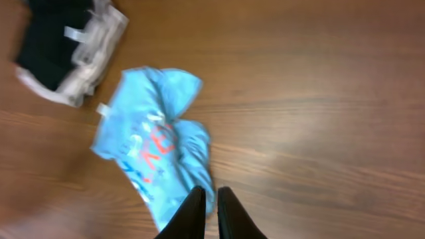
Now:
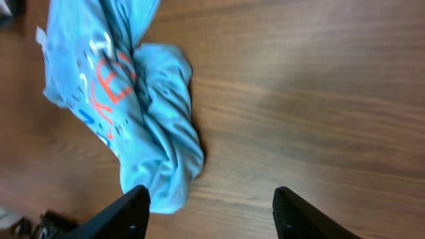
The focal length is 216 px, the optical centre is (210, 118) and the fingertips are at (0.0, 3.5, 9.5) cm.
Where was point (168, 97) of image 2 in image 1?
[195, 154]
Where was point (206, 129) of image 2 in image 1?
[216, 178]
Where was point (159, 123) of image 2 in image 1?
[187, 170]
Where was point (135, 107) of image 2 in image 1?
[175, 157]
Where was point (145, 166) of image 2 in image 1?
[175, 200]
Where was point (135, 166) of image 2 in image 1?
[168, 199]
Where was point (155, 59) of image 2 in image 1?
[187, 129]
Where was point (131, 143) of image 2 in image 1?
[169, 181]
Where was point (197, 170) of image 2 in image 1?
[210, 207]
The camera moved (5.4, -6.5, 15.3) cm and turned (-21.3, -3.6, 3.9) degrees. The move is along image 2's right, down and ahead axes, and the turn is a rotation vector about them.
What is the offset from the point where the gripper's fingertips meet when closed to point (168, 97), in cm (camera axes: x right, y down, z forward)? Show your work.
In image 1: (195, 154)
Lens distortion: small
Corrected for the turn = (195, 154) rotated by (21.3, 3.6, -3.9) degrees = (208, 73)
Parallax in x = 208 - 168 = 40 px
Pixels from centre = 208 - 210 = -2 px
Depth = (focal length · move right - pixels from centre · move ahead) / parallax = (216 · 5.4 - (-2) · 15.3) / 40 = (1166.4 - (-30.6)) / 40 = 1197 / 40 = 29.9 cm
Right of the camera = (x - centre x) · depth / focal length = (168 - 210) · 29.9 / 216 = -5.8 cm
Down from the camera = (y - centre y) · depth / focal length = (97 - 118) · 29.9 / 216 = -2.9 cm
From the fingertips = (right, down, depth) - fingertips = (-5.8, -2.9, 29.9) - (0.0, 3.5, 9.5) = (-5.8, -6.4, 20.4) cm
Would closing now pinch that exact spot? no
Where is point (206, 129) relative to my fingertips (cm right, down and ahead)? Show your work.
In image 1: (216, 178)
Lens distortion: small
Corrected for the turn = (216, 178) rotated by (21.3, 3.6, -3.9) degrees = (231, 95)
Parallax in y = 95 - 129 = -34 px
Pixels from centre = 95 - 118 = -23 px
Depth = (focal length · move down - pixels from centre · move ahead) / parallax = (216 · (-6.5) - (-23) · 15.3) / (-34) = (-1404 - (-351.9)) / (-34) = -1052.1 / (-34) = 30.9 cm
Right of the camera = (x - centre x) · depth / focal length = (206 - 210) · 30.9 / 216 = -0.6 cm
Down from the camera = (y - centre y) · depth / focal length = (129 - 118) · 30.9 / 216 = 1.6 cm
From the fingertips = (right, down, depth) - fingertips = (-0.6, 1.6, 30.9) - (0.0, 3.5, 9.5) = (-0.6, -1.9, 21.4) cm
Would closing now pinch that exact spot? no
